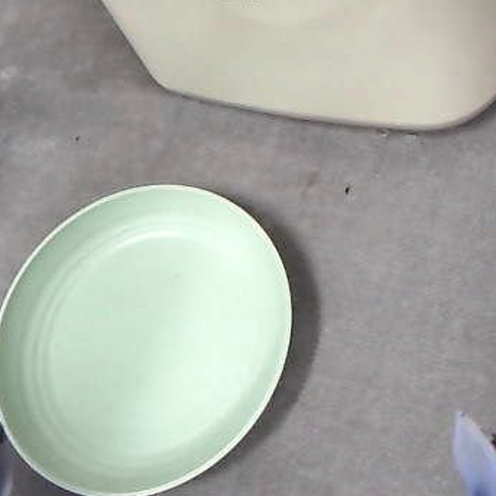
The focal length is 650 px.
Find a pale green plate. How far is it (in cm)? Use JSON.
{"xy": [139, 347], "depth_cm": 41.1}
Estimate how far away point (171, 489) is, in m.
0.381
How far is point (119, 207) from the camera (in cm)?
43.0
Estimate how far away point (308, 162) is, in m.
0.424
